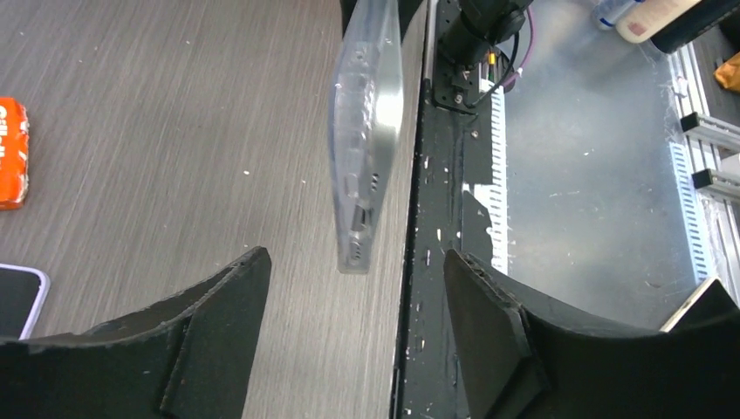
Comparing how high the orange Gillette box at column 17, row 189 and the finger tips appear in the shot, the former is higher.
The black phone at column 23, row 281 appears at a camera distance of 0.311 m.
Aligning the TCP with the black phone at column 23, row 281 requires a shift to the left.
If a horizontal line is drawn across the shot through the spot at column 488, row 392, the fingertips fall above it.
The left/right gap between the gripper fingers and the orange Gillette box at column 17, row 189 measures 0.301 m to the left.
